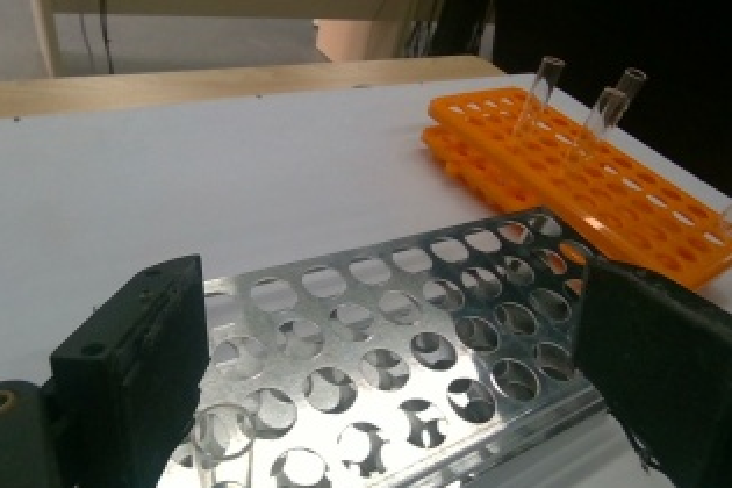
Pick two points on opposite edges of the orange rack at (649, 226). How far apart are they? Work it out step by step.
Physical span ≈ 24.1 cm
Edges: (432, 100), (712, 276)
Apparent span = √((712 − 432)² + (276 − 100)²) = 331 px
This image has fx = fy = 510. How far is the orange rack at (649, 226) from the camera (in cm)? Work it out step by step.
Depth = focal length × physical span ÷ apparent span = 510 × 24.1 ÷ 331 = 37.1 cm
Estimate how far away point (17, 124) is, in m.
0.37
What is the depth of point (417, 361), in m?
0.19
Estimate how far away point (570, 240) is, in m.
0.27
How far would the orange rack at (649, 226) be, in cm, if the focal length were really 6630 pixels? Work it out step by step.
Depth = focal length × physical span ÷ apparent span = 6630 × 24.1 ÷ 331 = 482.7 cm
